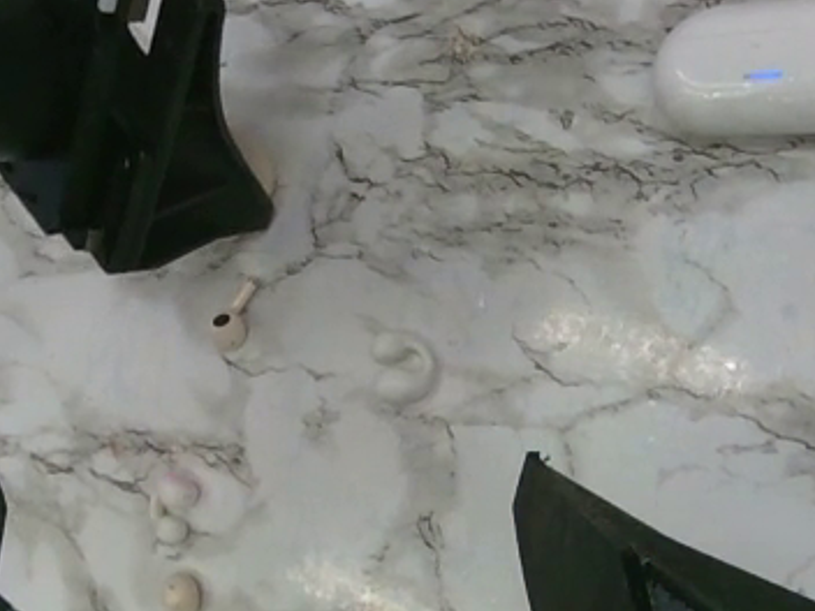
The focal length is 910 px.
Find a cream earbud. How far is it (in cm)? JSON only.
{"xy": [408, 378], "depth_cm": 33.1}
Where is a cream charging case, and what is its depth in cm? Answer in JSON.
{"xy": [793, 65], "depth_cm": 25.7}
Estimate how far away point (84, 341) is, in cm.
43.0
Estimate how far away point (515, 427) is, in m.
0.308
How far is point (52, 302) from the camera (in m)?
0.447
